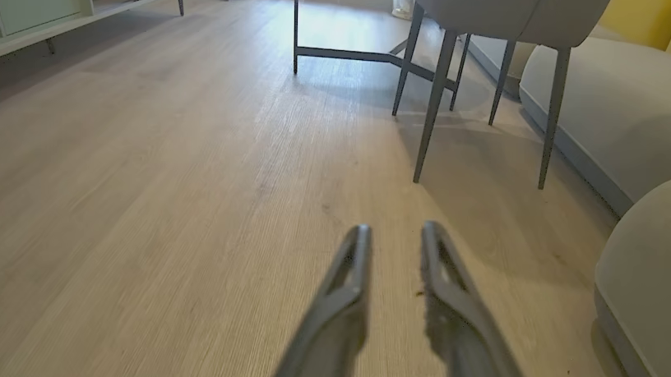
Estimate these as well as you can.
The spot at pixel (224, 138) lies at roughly 125 cm from the camera.
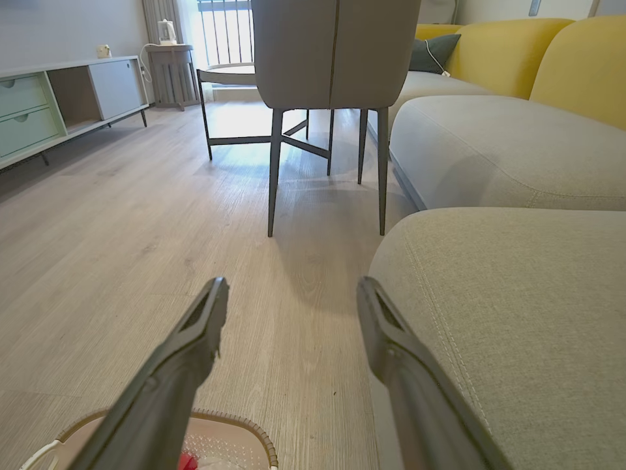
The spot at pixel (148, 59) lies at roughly 296 cm from the camera.
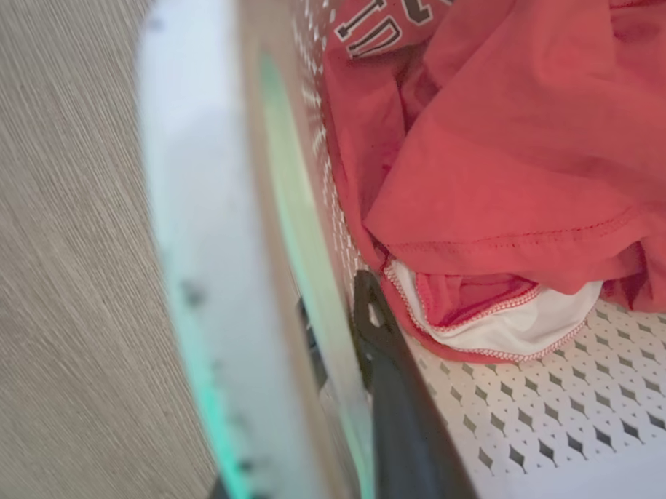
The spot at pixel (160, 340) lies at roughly 27 cm from the camera.
